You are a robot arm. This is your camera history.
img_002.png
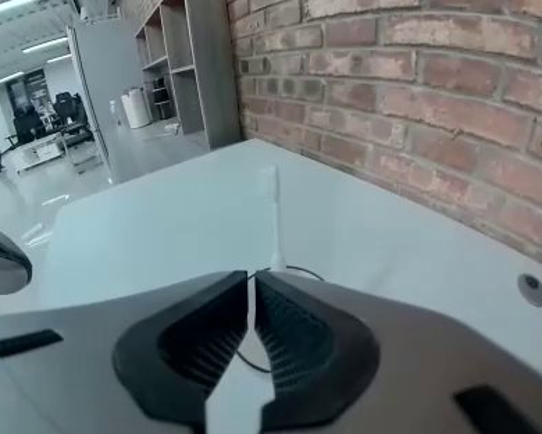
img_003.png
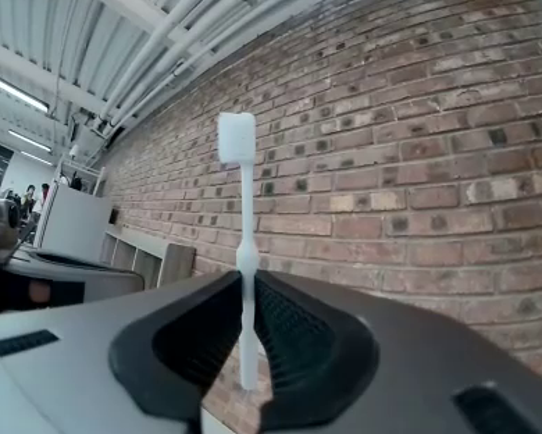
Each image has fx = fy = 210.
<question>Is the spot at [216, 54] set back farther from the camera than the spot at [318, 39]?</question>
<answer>yep</answer>
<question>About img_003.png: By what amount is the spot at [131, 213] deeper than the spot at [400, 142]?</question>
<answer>894mm</answer>
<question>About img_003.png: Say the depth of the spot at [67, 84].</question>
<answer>1590mm</answer>
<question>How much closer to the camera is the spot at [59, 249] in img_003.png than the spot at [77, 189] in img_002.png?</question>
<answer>724mm</answer>
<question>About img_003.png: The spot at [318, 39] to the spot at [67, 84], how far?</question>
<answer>3037mm</answer>
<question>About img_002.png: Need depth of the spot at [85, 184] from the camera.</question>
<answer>1935mm</answer>
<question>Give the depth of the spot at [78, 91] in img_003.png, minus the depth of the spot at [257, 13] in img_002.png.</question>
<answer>1371mm</answer>
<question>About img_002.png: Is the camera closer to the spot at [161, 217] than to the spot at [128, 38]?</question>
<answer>yep</answer>
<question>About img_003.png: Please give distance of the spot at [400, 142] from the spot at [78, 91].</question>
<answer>3364mm</answer>
